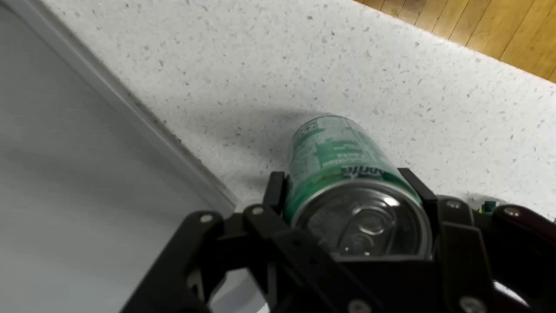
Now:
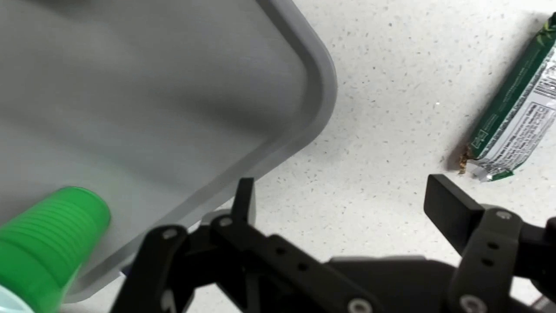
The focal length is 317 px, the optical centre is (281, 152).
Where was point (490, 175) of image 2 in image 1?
out of view
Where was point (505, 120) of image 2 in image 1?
hidden
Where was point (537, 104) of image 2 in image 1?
hidden
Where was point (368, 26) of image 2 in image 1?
hidden
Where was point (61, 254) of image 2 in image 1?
out of view
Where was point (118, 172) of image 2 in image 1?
out of view
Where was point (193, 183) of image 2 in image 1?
out of view
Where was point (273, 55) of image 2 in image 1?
hidden
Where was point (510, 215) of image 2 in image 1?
on the gripper
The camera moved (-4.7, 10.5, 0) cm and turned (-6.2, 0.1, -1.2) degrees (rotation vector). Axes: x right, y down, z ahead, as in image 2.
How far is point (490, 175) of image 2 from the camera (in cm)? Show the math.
Same point in image 1: out of view, so can't triangulate
Estimated depth ≈ 26.8 cm
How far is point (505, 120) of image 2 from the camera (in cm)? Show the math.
Same point in image 1: hidden, so can't triangulate
Estimated depth ≈ 23.5 cm
